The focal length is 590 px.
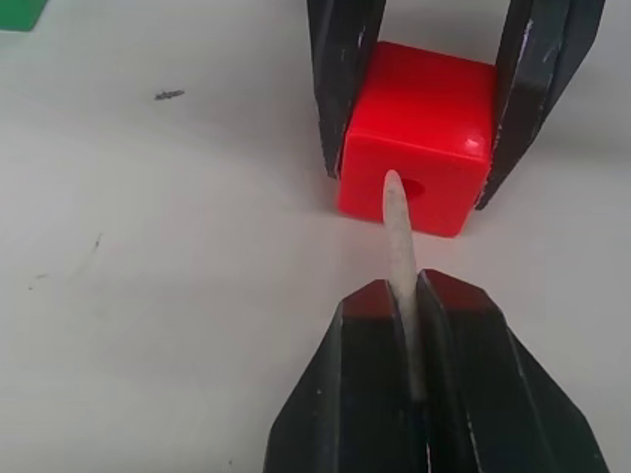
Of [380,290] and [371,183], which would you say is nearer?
[380,290]

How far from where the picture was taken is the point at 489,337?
0.07 m

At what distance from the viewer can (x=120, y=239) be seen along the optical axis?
13.4 centimetres

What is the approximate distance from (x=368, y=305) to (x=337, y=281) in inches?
1.76

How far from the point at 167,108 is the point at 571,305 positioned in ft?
0.36

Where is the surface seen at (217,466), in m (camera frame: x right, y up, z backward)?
(-0.018, -0.042, -0.109)

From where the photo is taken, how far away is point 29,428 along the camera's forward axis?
4.47 inches

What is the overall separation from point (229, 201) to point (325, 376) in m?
0.07

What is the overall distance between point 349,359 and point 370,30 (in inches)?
2.96

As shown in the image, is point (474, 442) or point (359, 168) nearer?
point (474, 442)

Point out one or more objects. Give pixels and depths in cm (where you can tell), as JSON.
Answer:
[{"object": "lace", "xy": [400, 234]}, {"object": "red block", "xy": [416, 138], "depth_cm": 11.4}]

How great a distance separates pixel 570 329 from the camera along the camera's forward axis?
120 mm

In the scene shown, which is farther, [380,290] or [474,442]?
[380,290]

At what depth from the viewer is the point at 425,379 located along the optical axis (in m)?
0.08

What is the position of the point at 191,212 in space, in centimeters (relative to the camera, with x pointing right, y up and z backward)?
(-2.8, 0.5, -13.7)

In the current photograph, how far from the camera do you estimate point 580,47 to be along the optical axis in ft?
0.36

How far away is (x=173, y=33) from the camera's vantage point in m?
0.17

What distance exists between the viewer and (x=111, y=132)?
15.0 centimetres
